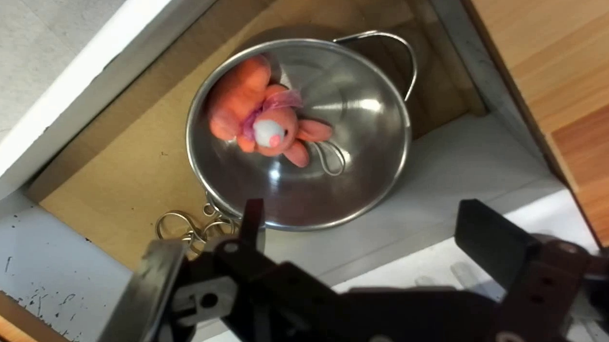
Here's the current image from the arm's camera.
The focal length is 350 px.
What's the distance from my viewpoint to the steel pot located at (372, 157)? Measure in m. Number only.

0.216

What's the distance from my viewpoint to the pink plush rabbit located at (265, 113)? Measure in m. Number only.

0.212

What's the distance from my viewpoint to the surface at (375, 39)? Measure in m. Number only.

0.205

What's the distance from my viewpoint to the surface at (472, 288)? Measure in m. Number only.

0.171

What's the distance from my viewpoint to the surface at (313, 322)? Measure in m. Number only.

0.076

What's the distance from my viewpoint to the surface at (96, 53)? Measure in m. Number only.

0.154

In this image, which is closer: the surface at (289, 306) or the surface at (472, 210)?

surface at (289, 306)

